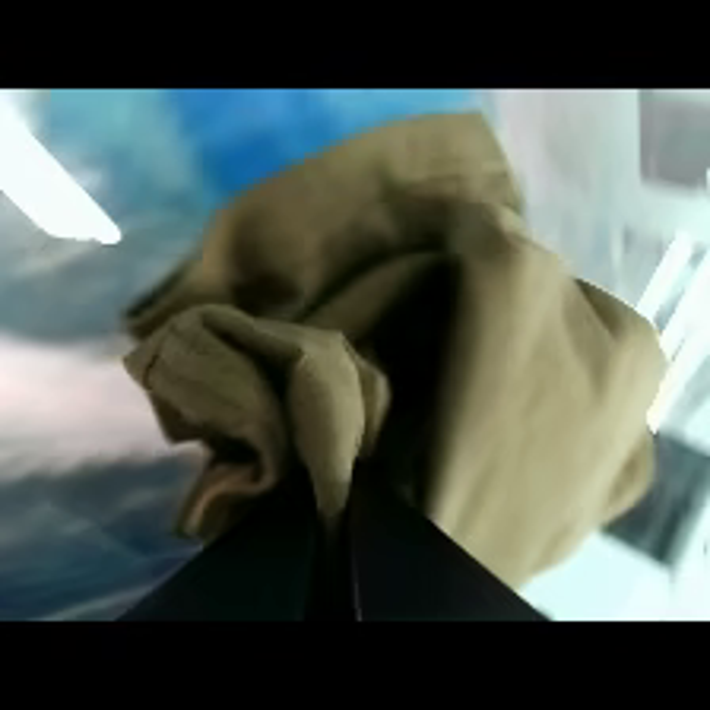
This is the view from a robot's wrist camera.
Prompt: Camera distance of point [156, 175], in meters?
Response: 0.170 meters

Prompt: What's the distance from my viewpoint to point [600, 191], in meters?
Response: 0.369 meters

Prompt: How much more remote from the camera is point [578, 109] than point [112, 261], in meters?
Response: 0.147 meters

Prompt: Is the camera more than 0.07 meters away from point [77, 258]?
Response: yep

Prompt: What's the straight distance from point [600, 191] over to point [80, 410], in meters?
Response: 0.285 meters

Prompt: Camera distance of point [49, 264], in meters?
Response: 0.160 meters

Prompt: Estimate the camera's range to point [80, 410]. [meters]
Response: 0.180 meters

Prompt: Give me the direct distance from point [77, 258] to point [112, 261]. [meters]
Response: 0.009 meters

